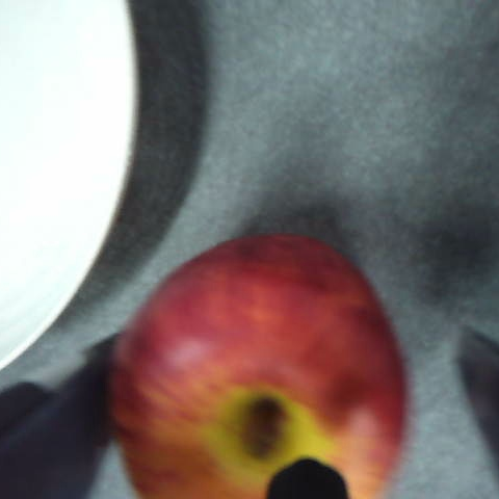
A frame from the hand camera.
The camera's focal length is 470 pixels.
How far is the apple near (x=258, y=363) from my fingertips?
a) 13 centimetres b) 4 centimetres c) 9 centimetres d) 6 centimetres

b)

